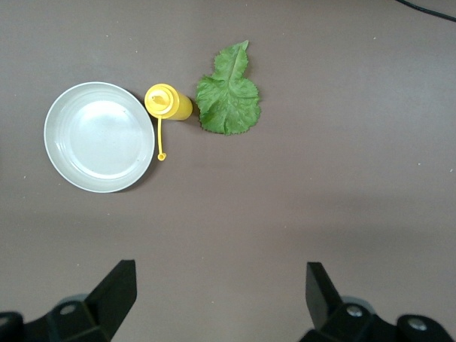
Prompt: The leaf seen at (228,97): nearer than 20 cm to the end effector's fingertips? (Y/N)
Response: N

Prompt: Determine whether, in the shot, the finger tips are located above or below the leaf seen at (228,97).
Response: below

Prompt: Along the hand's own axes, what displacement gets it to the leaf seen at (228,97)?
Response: 1.1 cm to the left, 13.4 cm up and 37.8 cm forward

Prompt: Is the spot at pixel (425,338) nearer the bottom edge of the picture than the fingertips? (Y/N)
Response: Y

